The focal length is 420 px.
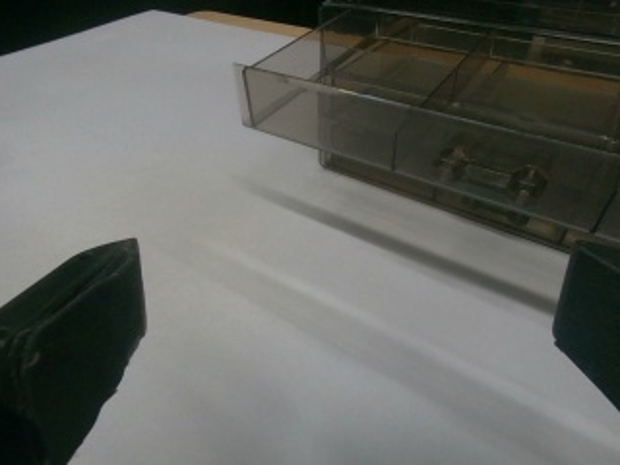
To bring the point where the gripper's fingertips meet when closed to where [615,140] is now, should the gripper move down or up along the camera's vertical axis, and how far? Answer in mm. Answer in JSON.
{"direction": "up", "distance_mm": 43}

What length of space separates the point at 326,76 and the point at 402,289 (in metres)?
0.125

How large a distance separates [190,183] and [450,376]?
20.1 centimetres

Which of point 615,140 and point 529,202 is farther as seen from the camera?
point 615,140

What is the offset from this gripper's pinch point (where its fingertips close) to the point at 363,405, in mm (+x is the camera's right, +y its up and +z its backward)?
(14, -63, -55)

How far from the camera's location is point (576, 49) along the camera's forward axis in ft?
0.584

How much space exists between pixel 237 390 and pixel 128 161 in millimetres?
206

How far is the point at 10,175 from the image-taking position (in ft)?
0.982

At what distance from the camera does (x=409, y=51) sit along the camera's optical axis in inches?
8.43

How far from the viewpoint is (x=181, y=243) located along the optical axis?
0.790 feet

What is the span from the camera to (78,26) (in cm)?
66.8

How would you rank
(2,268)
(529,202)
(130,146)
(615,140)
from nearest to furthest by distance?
(529,202), (615,140), (2,268), (130,146)

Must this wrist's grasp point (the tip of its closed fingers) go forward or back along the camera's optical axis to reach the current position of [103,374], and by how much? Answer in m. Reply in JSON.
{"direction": "back", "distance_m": 0.041}

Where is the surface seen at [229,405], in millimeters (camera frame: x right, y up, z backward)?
(-32, -70, -169)

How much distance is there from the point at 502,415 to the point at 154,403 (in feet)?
0.454

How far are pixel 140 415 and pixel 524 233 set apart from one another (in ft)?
0.694

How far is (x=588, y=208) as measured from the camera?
0.133 metres

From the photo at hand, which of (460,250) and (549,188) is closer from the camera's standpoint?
(549,188)

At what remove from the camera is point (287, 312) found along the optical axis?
20.3 cm

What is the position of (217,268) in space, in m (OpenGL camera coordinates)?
(-0.049, -0.019, -0.225)

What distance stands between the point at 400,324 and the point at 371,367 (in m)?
0.027

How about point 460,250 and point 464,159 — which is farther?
point 460,250

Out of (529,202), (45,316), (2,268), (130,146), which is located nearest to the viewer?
(45,316)

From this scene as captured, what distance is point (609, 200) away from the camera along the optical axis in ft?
0.420

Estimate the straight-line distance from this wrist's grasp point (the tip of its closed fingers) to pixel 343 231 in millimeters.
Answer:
133

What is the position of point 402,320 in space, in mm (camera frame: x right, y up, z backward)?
(43, -41, -197)

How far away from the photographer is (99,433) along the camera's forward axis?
0.532 feet
